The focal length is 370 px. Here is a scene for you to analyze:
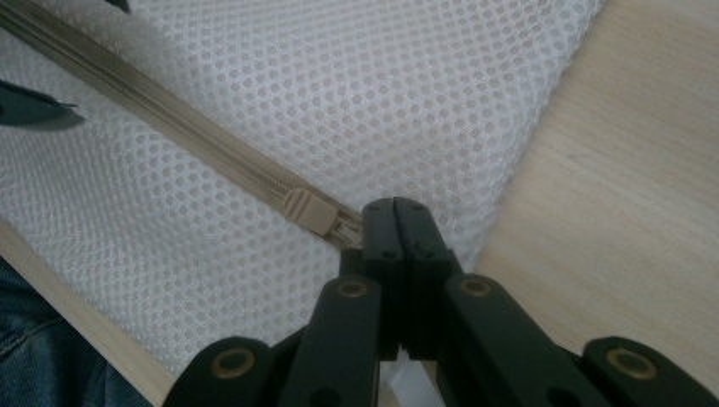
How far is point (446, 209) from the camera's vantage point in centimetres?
9.4

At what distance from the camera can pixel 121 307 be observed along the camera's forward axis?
0.387ft

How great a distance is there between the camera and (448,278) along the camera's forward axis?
0.067m

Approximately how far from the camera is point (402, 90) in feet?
0.324

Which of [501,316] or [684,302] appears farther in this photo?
[684,302]

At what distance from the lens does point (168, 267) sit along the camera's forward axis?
10.7 centimetres

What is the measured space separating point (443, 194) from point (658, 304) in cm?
6.4

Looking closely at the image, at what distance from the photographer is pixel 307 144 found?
103 millimetres

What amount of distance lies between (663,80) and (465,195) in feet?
0.214

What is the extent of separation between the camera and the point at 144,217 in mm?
122

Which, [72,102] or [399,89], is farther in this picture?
[72,102]

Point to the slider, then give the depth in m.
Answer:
(307, 211), 0.098 m

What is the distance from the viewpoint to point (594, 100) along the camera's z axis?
0.104m

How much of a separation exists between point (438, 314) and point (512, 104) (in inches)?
2.61

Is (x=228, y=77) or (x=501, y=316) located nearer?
(x=501, y=316)

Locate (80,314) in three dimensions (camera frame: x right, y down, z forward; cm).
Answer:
(-10.4, 4.2, 13.6)

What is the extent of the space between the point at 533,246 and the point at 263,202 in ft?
0.253

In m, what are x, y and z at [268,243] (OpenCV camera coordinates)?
(-0.025, 0.011, 0.101)
